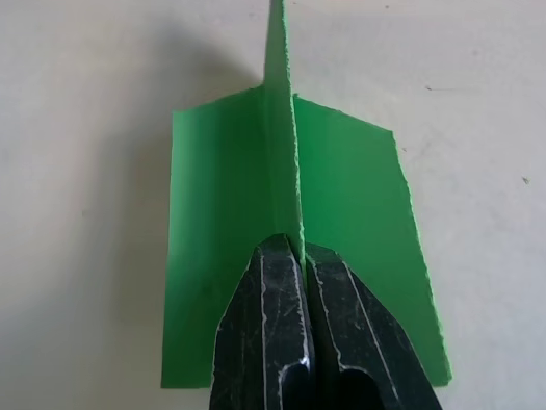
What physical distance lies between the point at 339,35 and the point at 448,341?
137mm

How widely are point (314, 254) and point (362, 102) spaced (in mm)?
101

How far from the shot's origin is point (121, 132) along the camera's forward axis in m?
0.140

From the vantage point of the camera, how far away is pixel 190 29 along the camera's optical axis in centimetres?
17.5

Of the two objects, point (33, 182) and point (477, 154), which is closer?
point (33, 182)

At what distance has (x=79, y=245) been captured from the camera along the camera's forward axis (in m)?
0.114

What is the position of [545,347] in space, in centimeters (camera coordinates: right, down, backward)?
(7.6, 4.0, -11.5)

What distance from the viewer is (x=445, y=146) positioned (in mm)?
155

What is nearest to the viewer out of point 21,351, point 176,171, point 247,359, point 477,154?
point 247,359

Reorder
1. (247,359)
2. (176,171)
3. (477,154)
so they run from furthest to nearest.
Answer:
(477,154), (176,171), (247,359)

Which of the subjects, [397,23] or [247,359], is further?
[397,23]

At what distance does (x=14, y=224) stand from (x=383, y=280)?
0.104 m

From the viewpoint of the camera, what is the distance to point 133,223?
0.399ft

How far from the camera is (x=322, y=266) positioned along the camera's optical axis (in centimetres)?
7.8

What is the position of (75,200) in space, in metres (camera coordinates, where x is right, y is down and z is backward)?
(-0.060, -0.001, -0.122)

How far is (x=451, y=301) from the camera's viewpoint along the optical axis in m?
0.120

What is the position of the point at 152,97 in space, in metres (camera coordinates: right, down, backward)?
(-0.045, -0.040, -0.152)

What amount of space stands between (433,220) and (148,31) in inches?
5.36

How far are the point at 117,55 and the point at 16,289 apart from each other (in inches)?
3.90

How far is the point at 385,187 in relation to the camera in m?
0.127

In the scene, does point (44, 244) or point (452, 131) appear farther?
point (452, 131)

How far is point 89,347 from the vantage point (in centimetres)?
9.8

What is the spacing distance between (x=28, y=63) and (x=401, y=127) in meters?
0.145
